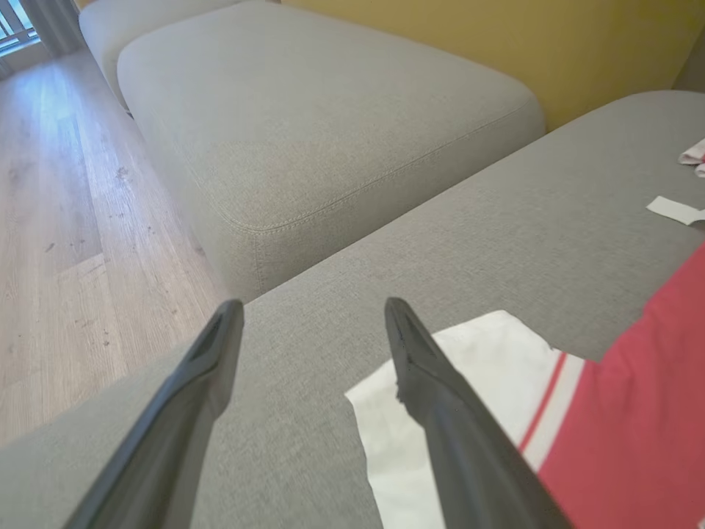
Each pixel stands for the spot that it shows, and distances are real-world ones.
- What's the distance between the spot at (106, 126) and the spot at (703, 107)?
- approx 1.865 meters
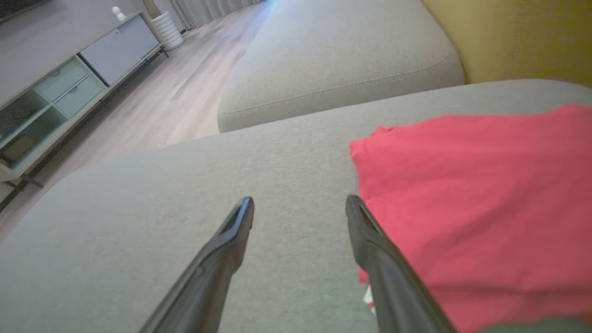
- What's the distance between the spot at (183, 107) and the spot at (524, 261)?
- approx 1.734 meters
